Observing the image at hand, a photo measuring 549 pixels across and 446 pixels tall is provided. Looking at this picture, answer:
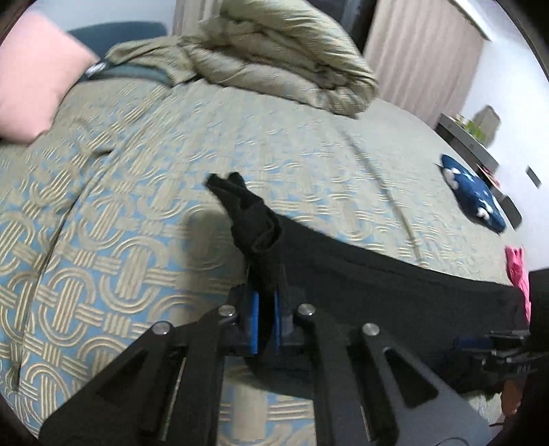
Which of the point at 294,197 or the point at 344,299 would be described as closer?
the point at 344,299

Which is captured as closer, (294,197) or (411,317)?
(411,317)

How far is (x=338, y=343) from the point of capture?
0.059 metres

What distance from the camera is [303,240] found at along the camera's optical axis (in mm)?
223

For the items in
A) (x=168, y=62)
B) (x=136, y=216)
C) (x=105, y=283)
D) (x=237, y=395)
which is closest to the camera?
(x=237, y=395)

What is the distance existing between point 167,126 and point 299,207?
11.46 inches

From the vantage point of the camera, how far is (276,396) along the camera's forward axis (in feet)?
0.403

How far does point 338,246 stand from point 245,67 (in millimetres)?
624

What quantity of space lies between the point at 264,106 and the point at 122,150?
37.1 centimetres

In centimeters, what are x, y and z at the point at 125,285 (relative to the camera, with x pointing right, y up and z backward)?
(-13.2, -6.2, -15.7)

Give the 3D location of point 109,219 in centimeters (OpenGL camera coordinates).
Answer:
(-18.3, 0.0, -19.6)

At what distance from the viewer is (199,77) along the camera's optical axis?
1.924ft

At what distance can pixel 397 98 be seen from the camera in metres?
1.730

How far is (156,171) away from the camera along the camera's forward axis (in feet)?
0.862

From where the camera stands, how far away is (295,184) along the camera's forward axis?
30.1cm

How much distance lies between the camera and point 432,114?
1764mm

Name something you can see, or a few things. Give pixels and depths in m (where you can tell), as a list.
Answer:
- pink cloth [516,271]
- dark blue cushion [477,196]
- pants [395,274]
- rumpled beige duvet [281,58]: 0.537 m
- pink pillow [31,89]

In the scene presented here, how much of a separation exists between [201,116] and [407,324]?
49.2cm
